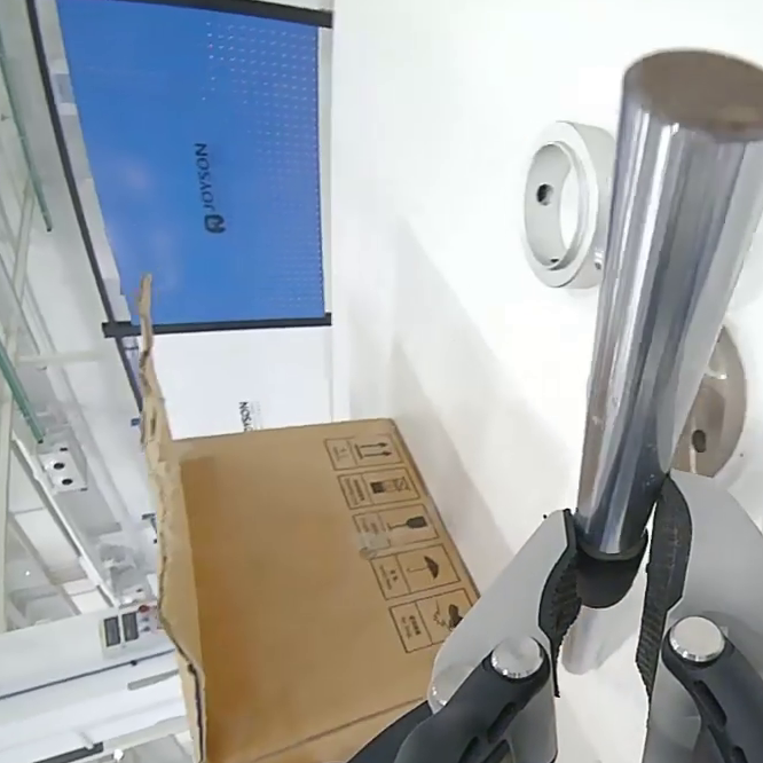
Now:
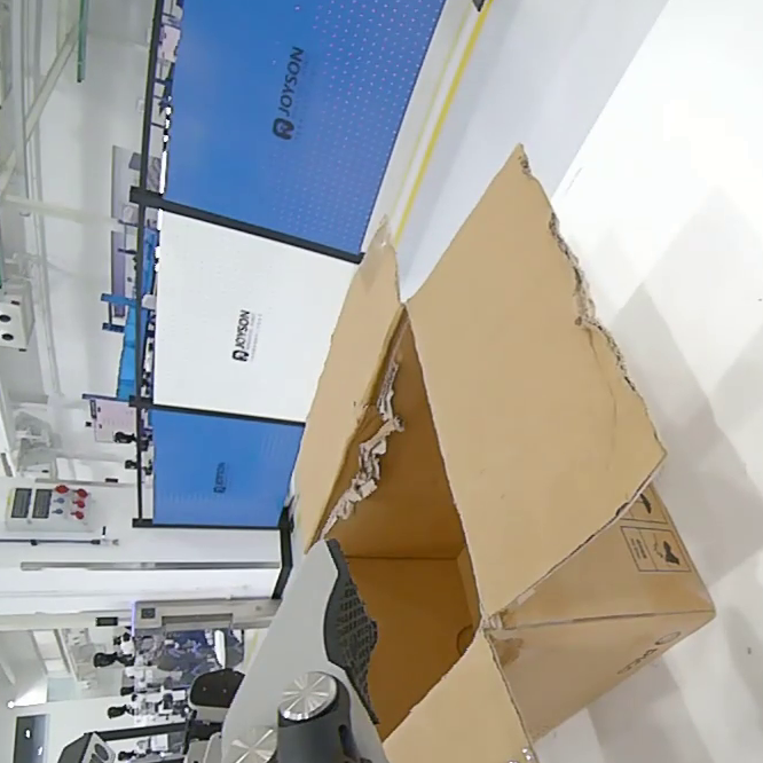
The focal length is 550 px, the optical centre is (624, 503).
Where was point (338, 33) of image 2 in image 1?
[230, 114]
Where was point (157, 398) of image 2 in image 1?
hidden
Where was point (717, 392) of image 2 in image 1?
[456, 435]
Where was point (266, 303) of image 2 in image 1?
[258, 389]
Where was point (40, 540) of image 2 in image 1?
[138, 659]
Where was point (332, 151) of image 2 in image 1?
[267, 228]
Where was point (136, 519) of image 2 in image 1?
hidden
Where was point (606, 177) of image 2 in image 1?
[350, 225]
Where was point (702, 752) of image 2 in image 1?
out of view
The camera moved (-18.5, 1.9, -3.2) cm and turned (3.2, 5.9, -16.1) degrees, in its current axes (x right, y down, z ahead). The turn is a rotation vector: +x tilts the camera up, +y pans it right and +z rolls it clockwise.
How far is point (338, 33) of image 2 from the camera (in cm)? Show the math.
Same point in image 1: (230, 114)
Lens distortion: too large to triangulate
Depth by eye ~ 218.6 cm
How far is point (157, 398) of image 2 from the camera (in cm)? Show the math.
Same point in image 1: hidden, so can't triangulate
Depth by eye ~ 329.5 cm
